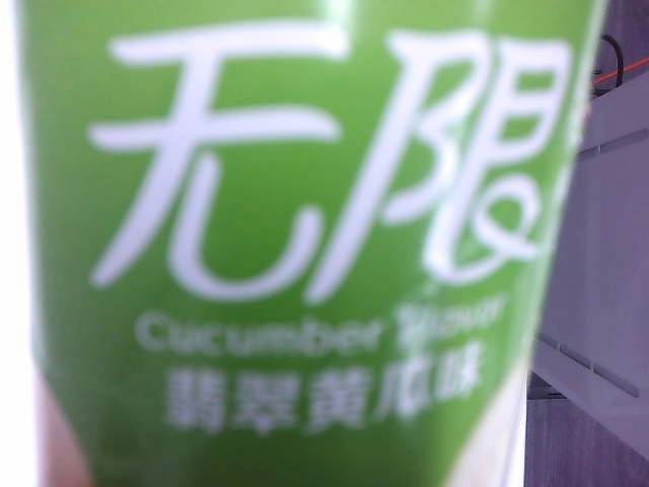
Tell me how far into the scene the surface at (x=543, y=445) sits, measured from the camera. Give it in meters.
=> 1.064
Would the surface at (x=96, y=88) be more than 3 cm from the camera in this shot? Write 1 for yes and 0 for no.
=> 1
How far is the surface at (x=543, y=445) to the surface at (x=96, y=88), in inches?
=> 48.5
